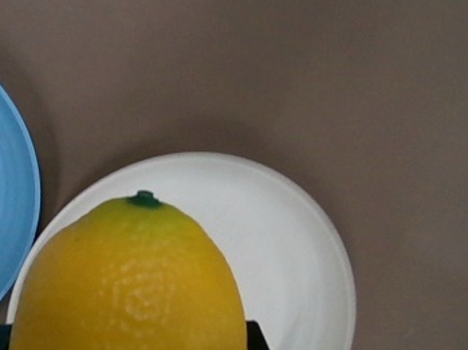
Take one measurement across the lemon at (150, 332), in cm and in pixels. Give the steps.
True span ≈ 5.8 cm
Opposite edges: (12, 332), (244, 332)
Span in pixels = 244 - 12 = 232 px
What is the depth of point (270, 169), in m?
0.316
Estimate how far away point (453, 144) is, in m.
0.358
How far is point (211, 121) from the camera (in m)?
0.327
